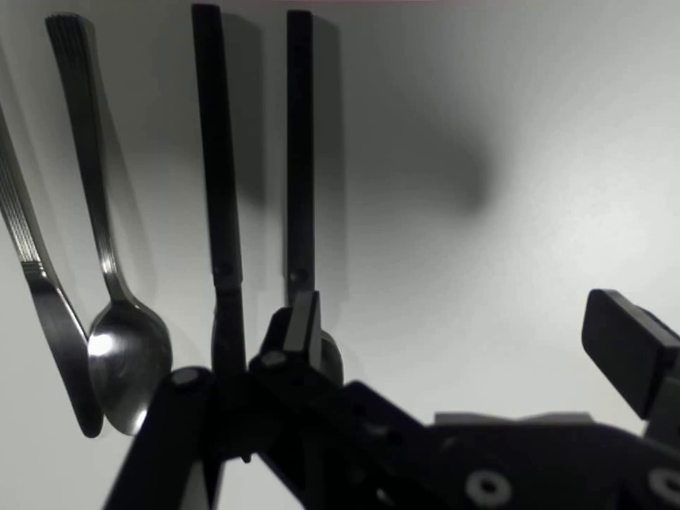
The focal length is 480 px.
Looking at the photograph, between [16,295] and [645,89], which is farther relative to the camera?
[16,295]

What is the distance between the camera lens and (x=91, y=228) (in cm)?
22.0

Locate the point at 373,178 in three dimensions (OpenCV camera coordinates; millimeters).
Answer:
(14, -32, 203)

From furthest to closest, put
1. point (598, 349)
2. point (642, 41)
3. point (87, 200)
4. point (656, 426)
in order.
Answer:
1. point (87, 200)
2. point (642, 41)
3. point (598, 349)
4. point (656, 426)

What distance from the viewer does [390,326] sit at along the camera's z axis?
22.9 centimetres

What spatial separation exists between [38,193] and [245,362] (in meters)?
0.119

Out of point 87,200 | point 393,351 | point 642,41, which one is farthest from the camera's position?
point 393,351

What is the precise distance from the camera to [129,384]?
229mm

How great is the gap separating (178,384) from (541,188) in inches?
6.35

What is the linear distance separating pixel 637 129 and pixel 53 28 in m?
0.230

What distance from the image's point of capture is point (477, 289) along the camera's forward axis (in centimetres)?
21.9

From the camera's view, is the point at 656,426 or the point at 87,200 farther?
the point at 87,200

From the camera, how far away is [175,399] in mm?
103

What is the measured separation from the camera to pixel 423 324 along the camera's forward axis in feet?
0.747

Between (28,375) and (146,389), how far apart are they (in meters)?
0.071

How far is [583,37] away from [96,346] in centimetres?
24.4

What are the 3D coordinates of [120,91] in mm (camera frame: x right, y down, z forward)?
(-87, -65, 196)

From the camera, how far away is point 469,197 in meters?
0.203

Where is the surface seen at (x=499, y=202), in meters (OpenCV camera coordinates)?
(0.068, -0.022, 0.203)

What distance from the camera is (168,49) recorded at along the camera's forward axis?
0.189 m

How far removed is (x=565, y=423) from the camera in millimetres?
85

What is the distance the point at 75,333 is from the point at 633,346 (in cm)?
23.4

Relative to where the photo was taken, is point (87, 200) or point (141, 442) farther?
point (87, 200)
